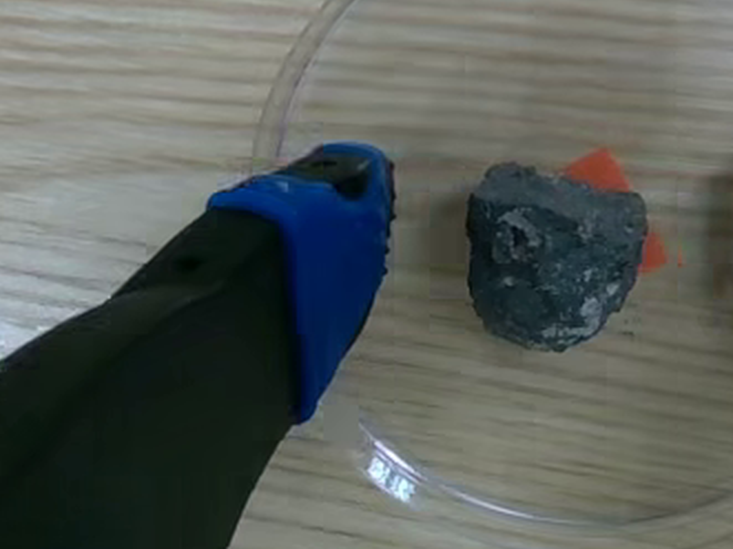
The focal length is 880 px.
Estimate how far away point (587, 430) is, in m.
0.134
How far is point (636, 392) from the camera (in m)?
0.132
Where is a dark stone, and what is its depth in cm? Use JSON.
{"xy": [556, 244], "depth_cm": 10.7}
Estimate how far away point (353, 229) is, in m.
0.116
